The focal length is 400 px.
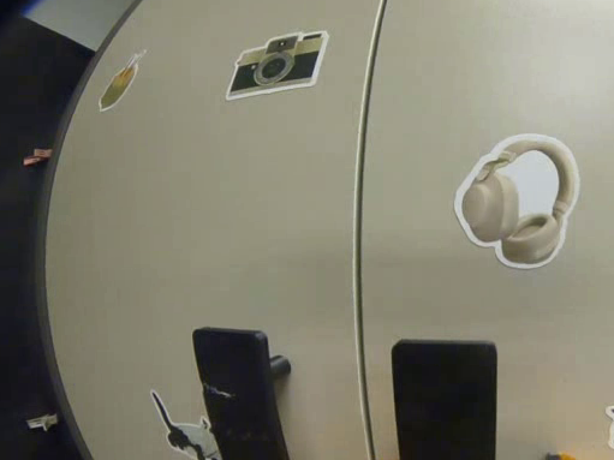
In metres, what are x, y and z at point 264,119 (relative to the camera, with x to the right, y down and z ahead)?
(-0.023, -0.055, 0.168)

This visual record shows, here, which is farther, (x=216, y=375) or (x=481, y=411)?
(x=216, y=375)

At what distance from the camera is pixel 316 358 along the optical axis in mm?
146

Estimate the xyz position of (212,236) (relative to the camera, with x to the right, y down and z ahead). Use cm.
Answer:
(-4.4, 0.2, 17.3)

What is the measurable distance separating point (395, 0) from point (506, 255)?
143 mm

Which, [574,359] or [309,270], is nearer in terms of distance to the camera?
[574,359]

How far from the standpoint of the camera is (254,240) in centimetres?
16.3

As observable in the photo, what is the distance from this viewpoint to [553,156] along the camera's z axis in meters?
0.114

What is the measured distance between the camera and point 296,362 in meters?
0.150

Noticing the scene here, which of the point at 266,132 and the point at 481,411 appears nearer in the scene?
the point at 481,411

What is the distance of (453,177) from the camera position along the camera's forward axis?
0.424 ft

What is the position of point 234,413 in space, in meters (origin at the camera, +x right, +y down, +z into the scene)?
(-0.031, 0.068, 0.121)

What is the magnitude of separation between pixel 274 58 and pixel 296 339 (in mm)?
144

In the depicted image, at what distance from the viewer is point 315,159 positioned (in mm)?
154

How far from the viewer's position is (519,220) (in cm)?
11.7

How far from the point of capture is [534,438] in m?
0.105

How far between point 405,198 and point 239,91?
0.345 feet

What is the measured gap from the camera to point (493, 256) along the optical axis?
0.394 feet

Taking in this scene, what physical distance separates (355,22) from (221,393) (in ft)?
0.584

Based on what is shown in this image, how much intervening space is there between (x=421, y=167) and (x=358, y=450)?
0.131 m

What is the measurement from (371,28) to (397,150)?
7.2 cm
